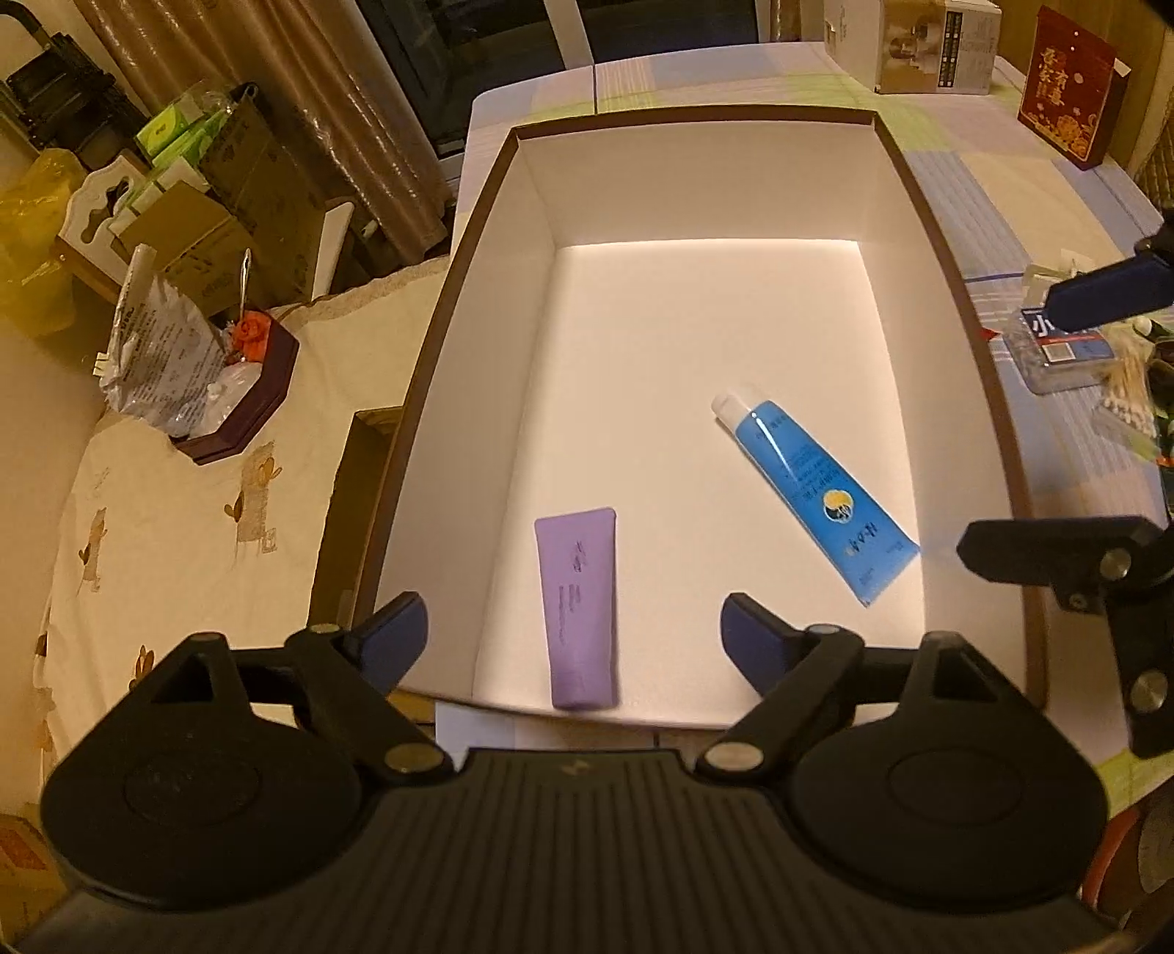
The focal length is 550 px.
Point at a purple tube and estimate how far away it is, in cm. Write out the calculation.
Position in the image: (578, 605)
Endpoints: (544, 614), (616, 607)
Span in the image = √((616 − 544)² + (614 − 607)²) = 72 px
Physical span ≈ 3.7 cm
Distance = focal length × physical span / span in the image = 550 × 3.7 / 72 = 28.3 cm
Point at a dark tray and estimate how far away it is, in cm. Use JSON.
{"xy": [241, 412], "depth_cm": 79.4}
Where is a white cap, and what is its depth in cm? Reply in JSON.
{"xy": [734, 407], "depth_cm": 29.6}
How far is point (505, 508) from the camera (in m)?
0.326
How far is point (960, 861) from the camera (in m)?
0.034
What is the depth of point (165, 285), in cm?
74.3
